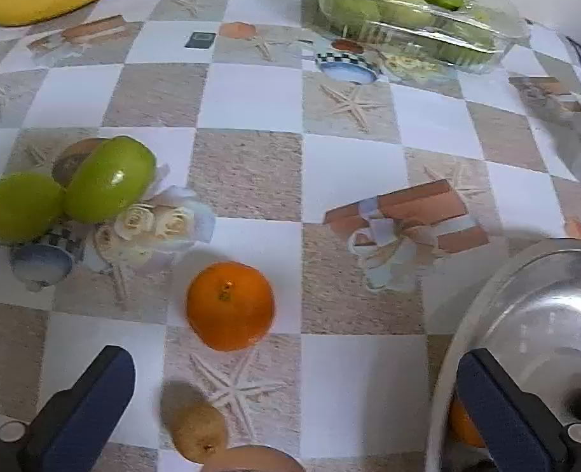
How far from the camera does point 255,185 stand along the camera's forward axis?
0.22 m

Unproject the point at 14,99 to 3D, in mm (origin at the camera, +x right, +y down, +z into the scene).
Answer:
(-209, -103, 228)

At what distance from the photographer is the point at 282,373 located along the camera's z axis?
17.5 centimetres

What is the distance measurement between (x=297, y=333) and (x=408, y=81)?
0.674 feet

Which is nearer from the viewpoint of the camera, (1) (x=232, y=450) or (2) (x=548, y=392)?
(1) (x=232, y=450)

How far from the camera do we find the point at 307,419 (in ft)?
0.55

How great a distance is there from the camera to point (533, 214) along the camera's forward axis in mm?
234

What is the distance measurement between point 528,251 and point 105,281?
0.22m

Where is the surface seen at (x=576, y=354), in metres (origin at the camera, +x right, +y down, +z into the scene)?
(0.181, 0.075, 0.191)

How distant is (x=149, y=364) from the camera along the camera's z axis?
16.9 cm

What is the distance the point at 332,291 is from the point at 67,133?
0.19 meters

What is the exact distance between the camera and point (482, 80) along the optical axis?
0.29 meters

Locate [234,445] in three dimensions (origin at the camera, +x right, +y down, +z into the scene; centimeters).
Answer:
(-2.6, 9.5, 15.8)

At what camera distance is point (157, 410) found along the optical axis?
16.0cm

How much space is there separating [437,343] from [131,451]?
0.16m

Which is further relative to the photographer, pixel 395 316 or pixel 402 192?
pixel 402 192

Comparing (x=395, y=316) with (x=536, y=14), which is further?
(x=536, y=14)

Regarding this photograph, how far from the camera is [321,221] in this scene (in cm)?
21.1

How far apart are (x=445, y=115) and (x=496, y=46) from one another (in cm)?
8.7

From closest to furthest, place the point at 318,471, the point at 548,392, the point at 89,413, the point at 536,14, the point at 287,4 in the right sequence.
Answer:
the point at 89,413 < the point at 318,471 < the point at 548,392 < the point at 287,4 < the point at 536,14

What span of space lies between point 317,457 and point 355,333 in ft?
0.21

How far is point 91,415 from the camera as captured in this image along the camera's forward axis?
78 millimetres

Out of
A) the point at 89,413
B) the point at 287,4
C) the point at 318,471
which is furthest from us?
the point at 287,4
